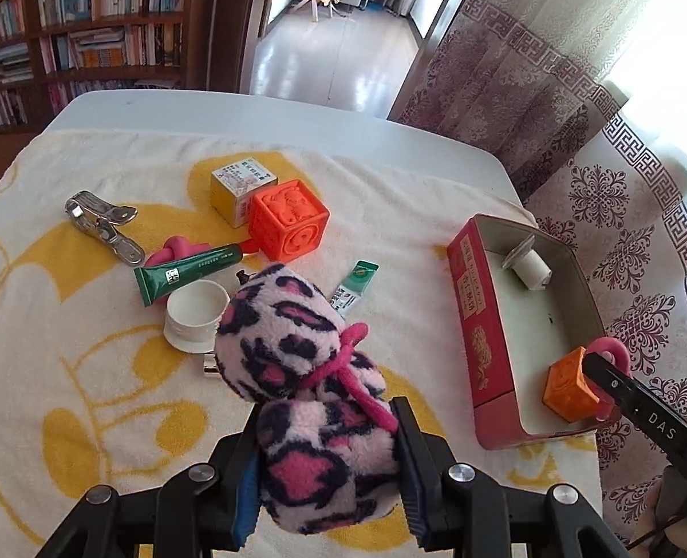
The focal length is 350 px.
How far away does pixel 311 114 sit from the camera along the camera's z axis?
1.673ft

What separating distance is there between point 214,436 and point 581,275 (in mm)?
450

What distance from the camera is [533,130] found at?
536mm

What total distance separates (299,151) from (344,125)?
0.409 feet

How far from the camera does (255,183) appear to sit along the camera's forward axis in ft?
1.053

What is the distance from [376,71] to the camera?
2315mm

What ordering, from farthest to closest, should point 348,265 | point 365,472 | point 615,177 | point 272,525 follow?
point 615,177 → point 348,265 → point 272,525 → point 365,472

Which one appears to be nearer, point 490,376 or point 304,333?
point 304,333

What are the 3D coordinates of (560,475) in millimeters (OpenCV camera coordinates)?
(234, 201, 278)

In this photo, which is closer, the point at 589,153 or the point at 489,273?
the point at 489,273

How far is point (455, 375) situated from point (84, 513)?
0.315 meters

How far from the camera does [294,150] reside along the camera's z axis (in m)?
0.431

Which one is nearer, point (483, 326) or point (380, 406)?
point (380, 406)

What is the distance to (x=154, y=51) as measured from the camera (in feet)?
3.406

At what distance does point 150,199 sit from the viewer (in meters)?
0.334

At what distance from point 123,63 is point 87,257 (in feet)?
4.436

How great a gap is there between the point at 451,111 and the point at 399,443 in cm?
63.5

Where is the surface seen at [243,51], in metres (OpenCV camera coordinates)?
(-0.414, -0.994, 1.246)

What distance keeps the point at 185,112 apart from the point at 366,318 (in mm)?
400

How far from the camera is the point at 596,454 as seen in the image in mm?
303

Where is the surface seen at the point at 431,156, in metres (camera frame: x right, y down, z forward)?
(0.139, -0.196, 0.526)

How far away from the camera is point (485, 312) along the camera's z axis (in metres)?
0.313

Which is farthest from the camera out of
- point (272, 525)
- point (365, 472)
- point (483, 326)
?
point (483, 326)
